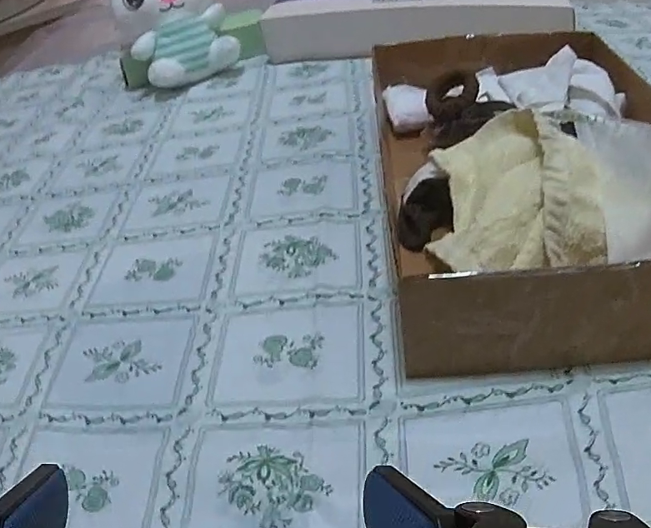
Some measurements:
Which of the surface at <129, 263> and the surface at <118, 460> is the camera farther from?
surface at <129, 263>

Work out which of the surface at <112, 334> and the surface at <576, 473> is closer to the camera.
surface at <576, 473>

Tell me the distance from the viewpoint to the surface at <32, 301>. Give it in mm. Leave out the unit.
409

